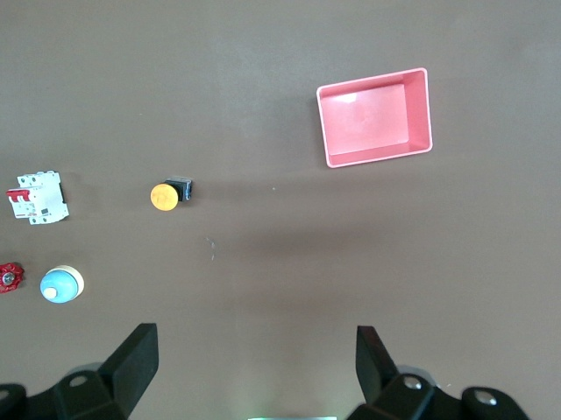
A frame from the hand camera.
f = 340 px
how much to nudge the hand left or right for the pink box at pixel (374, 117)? 15.4 centimetres right
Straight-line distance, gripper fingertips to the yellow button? 35.7 centimetres
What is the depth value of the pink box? 51.4 centimetres
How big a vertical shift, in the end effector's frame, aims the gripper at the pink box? 16.0 centimetres up
